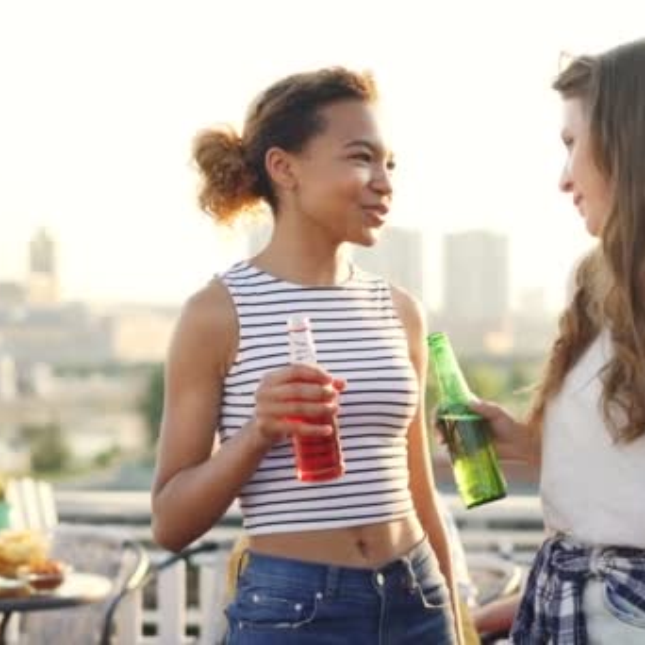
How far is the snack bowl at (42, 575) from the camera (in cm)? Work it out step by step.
Edges: (26, 582), (69, 568)
Physical size: about 13.0 cm
Size in pixels = sqrt((69 - 26)^2 + (582 - 568)^2) = 45 px
Focal length: about 1780 px
Depth = focal length * physical size / size in pixels = 1780 * 13.0 / 45 = 514.2 cm
